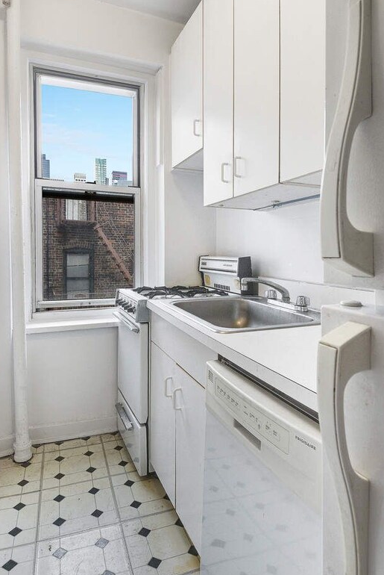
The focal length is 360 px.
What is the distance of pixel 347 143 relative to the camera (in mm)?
475

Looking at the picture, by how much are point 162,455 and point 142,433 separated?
222mm

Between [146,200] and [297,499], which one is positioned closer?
[297,499]

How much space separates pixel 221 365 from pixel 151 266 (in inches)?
67.2

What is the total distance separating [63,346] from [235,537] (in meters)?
1.75

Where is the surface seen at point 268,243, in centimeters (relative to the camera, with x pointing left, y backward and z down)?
(-43, -202, -25)

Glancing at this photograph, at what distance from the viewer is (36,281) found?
2492 millimetres

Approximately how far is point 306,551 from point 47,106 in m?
2.76

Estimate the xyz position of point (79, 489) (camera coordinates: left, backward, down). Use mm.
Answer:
(586, -1957, 1046)

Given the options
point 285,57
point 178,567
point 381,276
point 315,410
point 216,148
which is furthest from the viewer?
point 216,148

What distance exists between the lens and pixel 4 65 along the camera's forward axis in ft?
6.89

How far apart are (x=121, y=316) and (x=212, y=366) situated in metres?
1.27

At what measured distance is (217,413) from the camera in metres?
1.09

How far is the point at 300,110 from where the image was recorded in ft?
3.80

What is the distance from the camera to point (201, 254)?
264 cm

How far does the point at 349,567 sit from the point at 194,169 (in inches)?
91.7

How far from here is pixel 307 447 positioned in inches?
28.0

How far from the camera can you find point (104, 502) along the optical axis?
1.85 metres

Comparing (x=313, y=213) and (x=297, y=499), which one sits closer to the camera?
(x=297, y=499)

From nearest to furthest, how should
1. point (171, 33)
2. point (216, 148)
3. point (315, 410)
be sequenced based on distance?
point (315, 410), point (216, 148), point (171, 33)

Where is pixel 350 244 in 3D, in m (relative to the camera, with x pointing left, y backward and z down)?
(-0.21, -0.48, -0.06)

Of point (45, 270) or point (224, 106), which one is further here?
point (45, 270)

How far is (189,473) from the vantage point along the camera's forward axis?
4.78 ft
